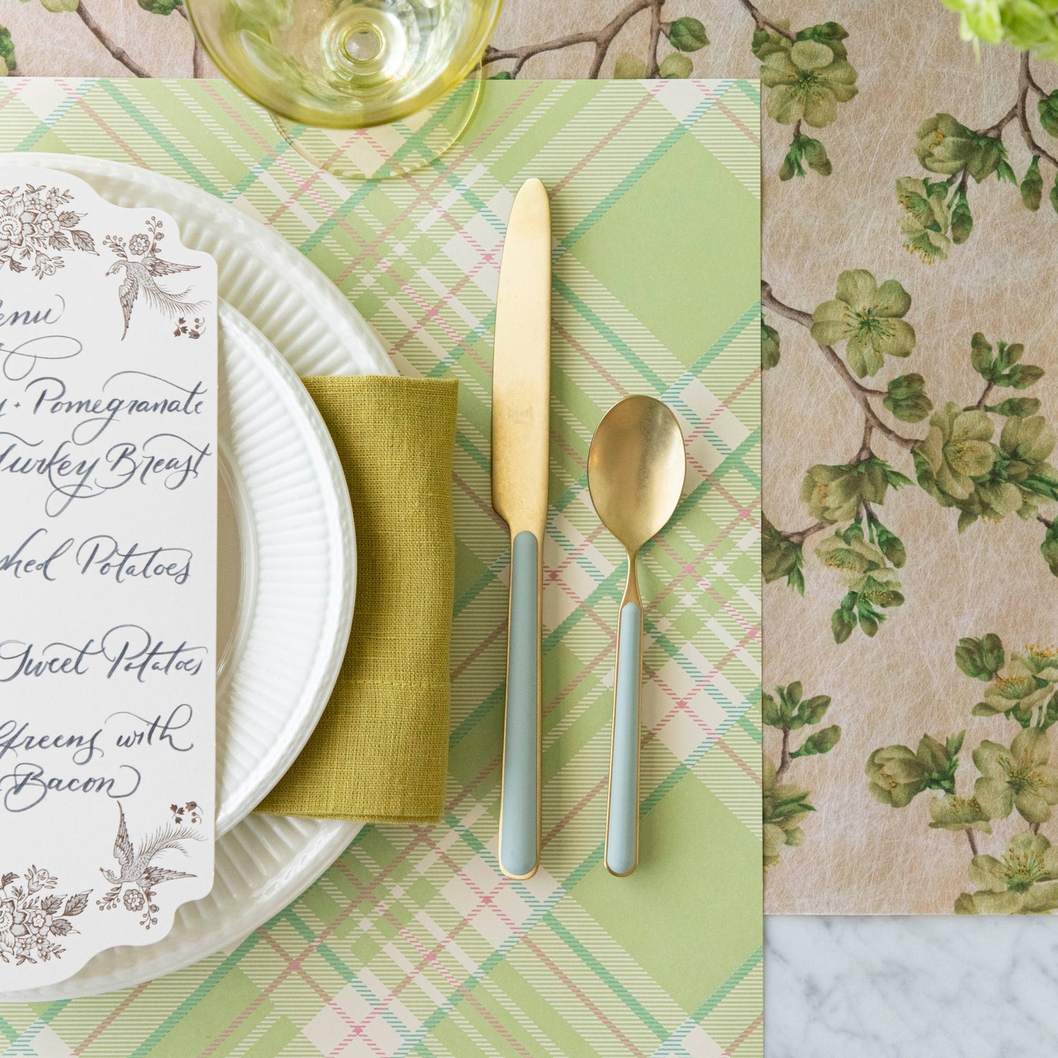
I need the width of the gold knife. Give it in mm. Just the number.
18
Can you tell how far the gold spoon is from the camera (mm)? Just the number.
494
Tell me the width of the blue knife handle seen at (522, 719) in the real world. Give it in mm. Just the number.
11
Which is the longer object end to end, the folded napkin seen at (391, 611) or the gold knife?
gold knife
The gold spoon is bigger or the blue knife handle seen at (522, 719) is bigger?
gold spoon
